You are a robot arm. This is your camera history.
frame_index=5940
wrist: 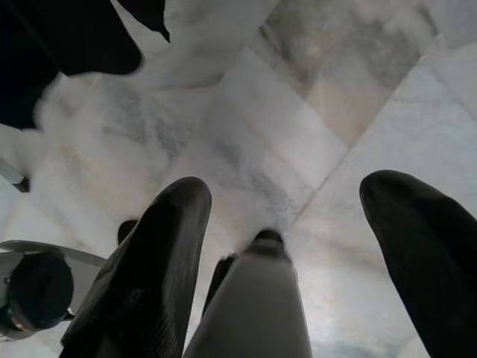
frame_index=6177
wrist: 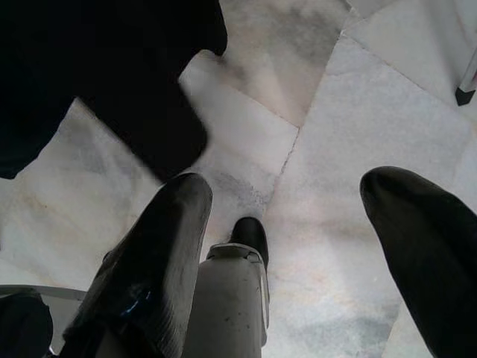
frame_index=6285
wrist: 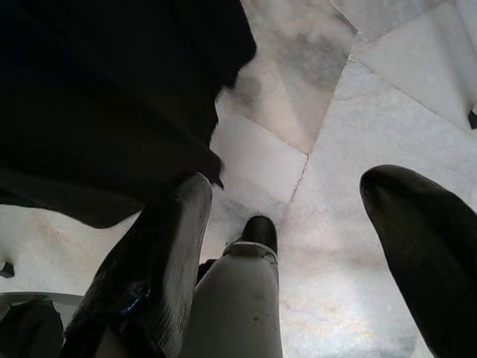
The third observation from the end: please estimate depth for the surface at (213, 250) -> 0.626 m
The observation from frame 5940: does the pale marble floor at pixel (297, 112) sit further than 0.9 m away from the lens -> nope
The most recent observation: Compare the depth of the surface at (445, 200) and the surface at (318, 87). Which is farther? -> the surface at (318, 87)
